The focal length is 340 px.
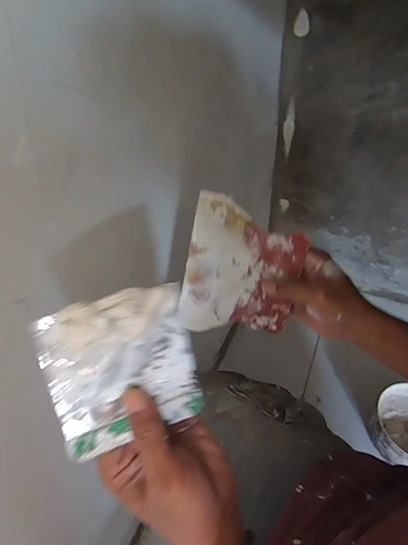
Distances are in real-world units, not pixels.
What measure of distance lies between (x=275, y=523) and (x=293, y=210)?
82.9 cm

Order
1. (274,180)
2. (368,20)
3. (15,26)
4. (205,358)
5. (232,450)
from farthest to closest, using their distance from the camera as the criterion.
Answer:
(274,180) → (205,358) → (368,20) → (232,450) → (15,26)

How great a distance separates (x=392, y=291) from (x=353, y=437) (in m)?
0.503

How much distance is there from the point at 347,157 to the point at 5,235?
2.898 feet

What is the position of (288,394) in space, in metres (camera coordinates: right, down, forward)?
(0.163, 0.235, 0.661)

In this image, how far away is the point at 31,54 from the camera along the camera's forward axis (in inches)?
9.43

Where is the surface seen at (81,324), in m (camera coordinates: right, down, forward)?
(-0.080, 0.034, 0.226)

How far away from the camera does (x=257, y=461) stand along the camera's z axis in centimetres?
55.4

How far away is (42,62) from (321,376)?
0.925 meters

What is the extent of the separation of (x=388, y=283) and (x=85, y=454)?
1112 millimetres

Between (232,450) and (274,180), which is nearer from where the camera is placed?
(232,450)

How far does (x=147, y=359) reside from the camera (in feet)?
0.844

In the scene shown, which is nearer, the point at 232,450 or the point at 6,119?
the point at 6,119

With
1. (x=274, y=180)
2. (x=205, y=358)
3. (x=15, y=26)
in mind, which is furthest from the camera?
(x=274, y=180)

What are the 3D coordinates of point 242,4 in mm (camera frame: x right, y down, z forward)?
(61, -423, 545)

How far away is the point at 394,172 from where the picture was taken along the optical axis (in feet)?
2.906

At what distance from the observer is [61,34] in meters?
0.257

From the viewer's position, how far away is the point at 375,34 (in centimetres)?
71.0

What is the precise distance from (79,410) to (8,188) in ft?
0.549

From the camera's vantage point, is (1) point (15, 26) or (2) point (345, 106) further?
(2) point (345, 106)

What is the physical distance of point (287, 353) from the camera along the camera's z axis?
0.965 metres

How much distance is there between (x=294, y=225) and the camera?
1114mm

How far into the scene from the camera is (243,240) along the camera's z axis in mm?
402
